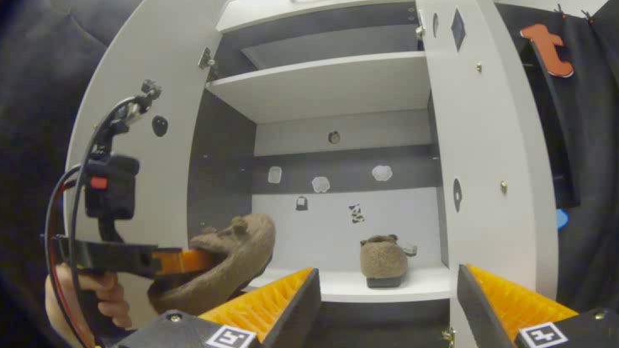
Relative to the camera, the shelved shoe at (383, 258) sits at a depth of 38 cm.
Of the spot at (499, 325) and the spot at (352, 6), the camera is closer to the spot at (499, 325).
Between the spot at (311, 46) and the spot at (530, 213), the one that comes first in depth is the spot at (530, 213).
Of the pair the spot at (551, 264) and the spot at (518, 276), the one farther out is the spot at (518, 276).
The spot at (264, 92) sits 59 cm from the camera.
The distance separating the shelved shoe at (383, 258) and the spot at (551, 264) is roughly 31 cm.
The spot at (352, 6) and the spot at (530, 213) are 56 cm apart.
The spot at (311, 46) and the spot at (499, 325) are 71 cm apart.
